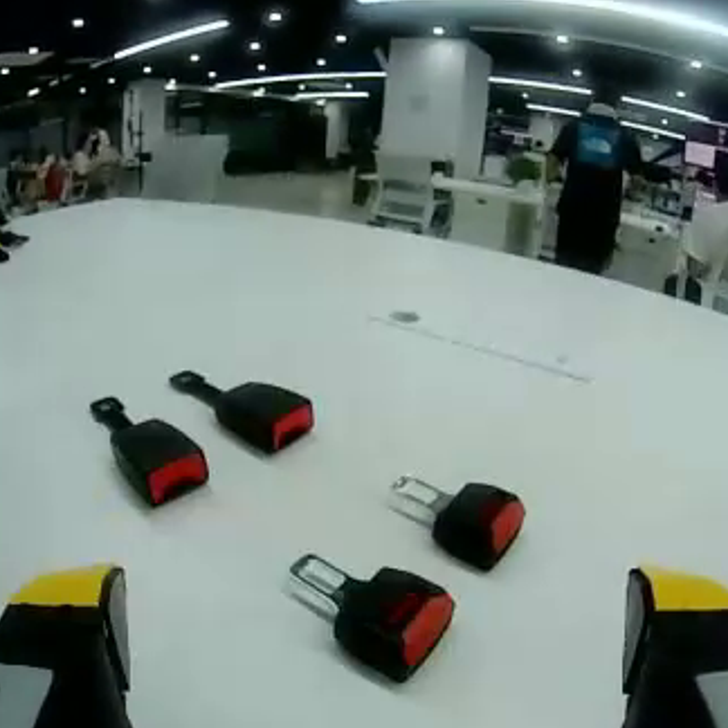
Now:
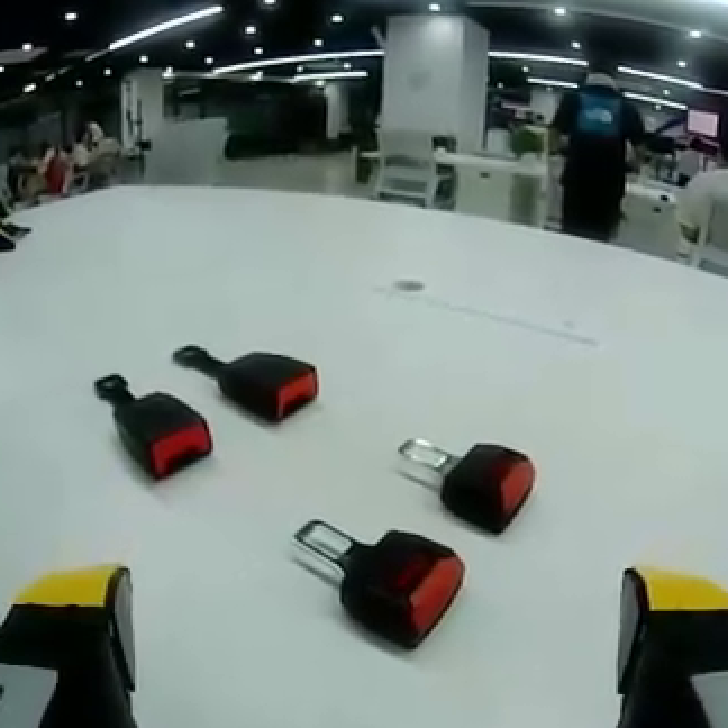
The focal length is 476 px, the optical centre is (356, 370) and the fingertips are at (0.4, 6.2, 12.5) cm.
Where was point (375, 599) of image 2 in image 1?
[368, 634]
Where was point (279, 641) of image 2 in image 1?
[274, 672]
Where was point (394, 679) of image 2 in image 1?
[384, 711]
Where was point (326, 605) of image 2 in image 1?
[320, 639]
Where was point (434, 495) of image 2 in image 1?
[426, 532]
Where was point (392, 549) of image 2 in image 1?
[385, 585]
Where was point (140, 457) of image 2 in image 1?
[136, 483]
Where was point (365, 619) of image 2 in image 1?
[357, 653]
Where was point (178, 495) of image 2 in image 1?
[174, 523]
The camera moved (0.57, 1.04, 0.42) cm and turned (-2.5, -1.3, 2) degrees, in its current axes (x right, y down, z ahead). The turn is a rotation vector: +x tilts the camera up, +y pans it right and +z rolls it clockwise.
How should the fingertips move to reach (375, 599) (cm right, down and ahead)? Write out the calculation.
In image 1: (368, 634)
Lens distortion: too large to triangulate
Depth by eye ≈ 19.6 cm
Right of the camera ≈ 0.8 cm
Down from the camera ≈ 10.3 cm
Offset = (right, down, depth) − fingertips = (0.8, 10.3, 19.6) − (0.4, 6.2, 12.5) = (0.4, 4.1, 7.1) cm
Between the fingers? no
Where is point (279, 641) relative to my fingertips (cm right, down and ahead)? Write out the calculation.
In image 1: (274, 672)
Lens distortion: too large to triangulate
Depth by eye ≈ 19.5 cm
Right of the camera ≈ -3.6 cm
Down from the camera ≈ 12.7 cm
Offset = (right, down, depth) − fingertips = (-3.6, 12.7, 19.5) − (0.4, 6.2, 12.5) = (-4.0, 6.5, 7.0) cm
Between the fingers? no
